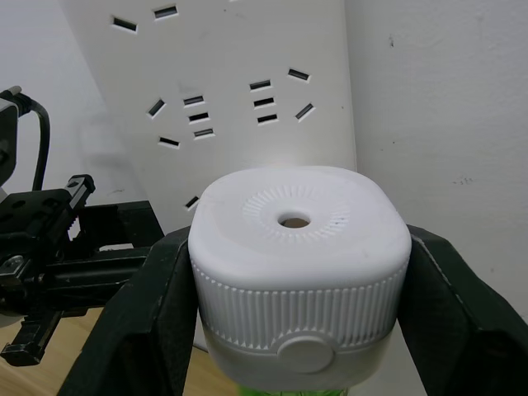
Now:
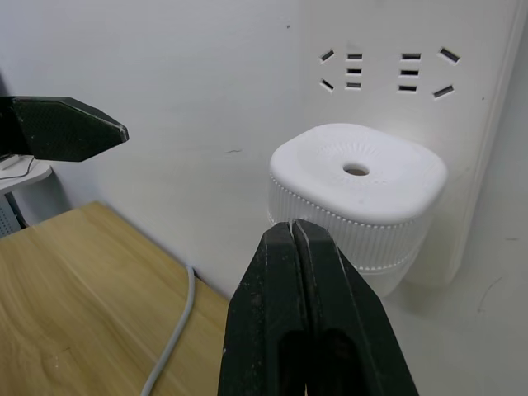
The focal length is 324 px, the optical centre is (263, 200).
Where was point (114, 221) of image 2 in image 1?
hidden
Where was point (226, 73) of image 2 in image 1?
[85, 116]
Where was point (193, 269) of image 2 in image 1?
hidden
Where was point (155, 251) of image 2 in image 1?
hidden
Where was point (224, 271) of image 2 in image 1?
hidden
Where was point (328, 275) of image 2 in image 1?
on the gripper
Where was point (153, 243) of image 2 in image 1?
hidden
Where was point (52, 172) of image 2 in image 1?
out of view
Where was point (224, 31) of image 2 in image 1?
[68, 73]
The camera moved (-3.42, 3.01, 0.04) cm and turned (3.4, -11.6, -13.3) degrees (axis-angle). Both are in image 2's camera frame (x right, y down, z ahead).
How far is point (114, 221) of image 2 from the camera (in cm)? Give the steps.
Match in image 1: hidden, so can't triangulate
Depth by eye ≈ 54.0 cm
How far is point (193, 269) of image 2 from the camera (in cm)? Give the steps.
Match in image 1: hidden, so can't triangulate
Depth by eye ≈ 43.8 cm
